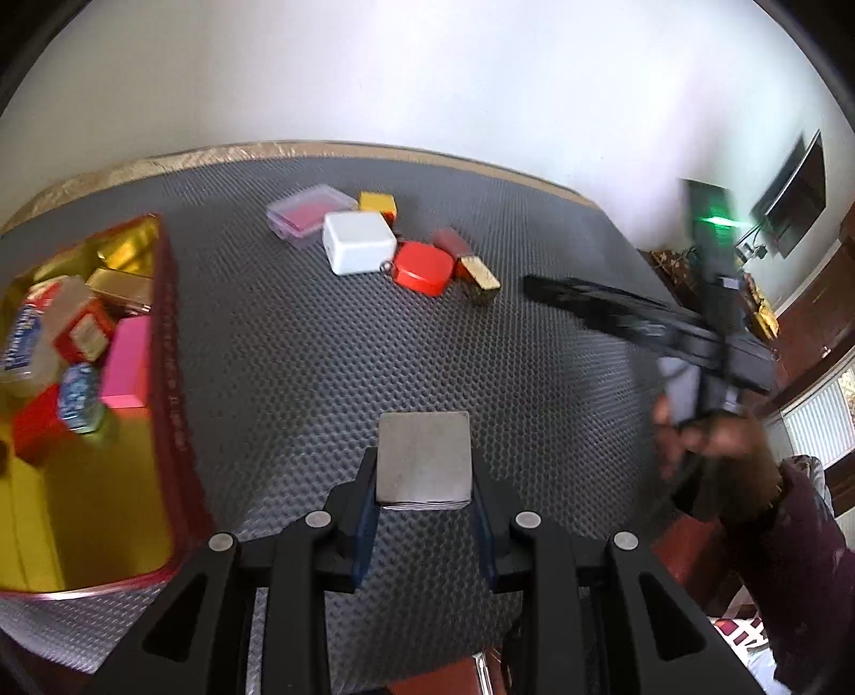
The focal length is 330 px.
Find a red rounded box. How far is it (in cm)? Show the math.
Location: (422, 268)
Edges: (393, 257), (451, 279)
Size in pixels = sqrt((451 - 393)^2 + (279 - 257)^2) = 62 px
Actual size: about 4.8 cm
Depth = focal length * actual size / size in pixels = 330 * 4.8 / 62 = 25.5 cm
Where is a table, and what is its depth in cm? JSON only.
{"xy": [300, 375], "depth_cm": 18.6}
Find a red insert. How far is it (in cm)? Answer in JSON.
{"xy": [309, 219], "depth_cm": 23.6}
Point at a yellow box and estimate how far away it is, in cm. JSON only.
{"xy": [378, 203], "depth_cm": 26.0}
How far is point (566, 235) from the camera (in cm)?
40.4
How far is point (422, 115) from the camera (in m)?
0.395
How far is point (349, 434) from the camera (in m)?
0.176
